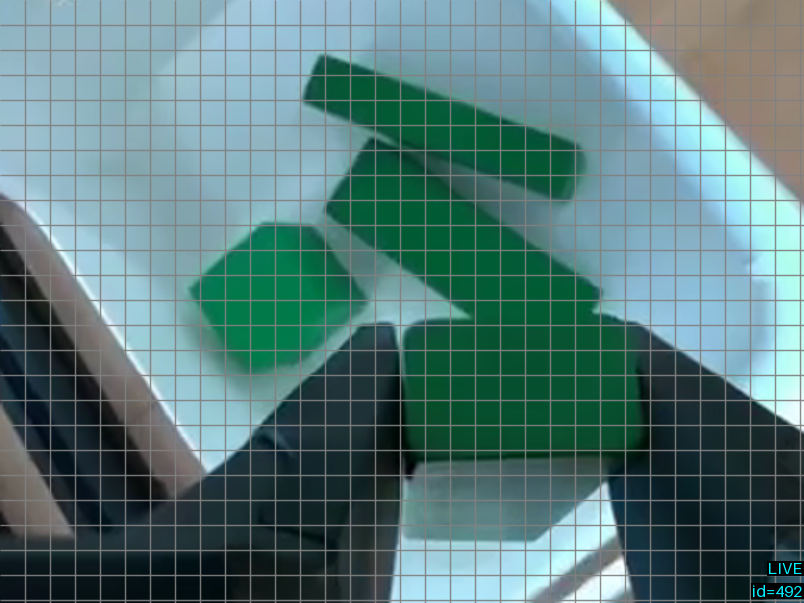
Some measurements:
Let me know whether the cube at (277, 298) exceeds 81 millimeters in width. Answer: No.
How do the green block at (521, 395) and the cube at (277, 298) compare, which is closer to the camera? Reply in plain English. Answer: Comparing the green block at (521, 395) with the cube at (277, 298), the nearer to the camera is the green block.
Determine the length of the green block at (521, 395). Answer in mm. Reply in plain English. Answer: The span of the green block at (521, 395) along its longest direction is 24 millimeters.
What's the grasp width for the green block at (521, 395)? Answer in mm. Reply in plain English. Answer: The true width of the green block at (521, 395) is 14 millimeters.
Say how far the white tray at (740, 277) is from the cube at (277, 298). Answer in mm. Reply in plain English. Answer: Measured in 3D, the distance from the white tray at (740, 277) to the cube at (277, 298) is 122 millimeters.
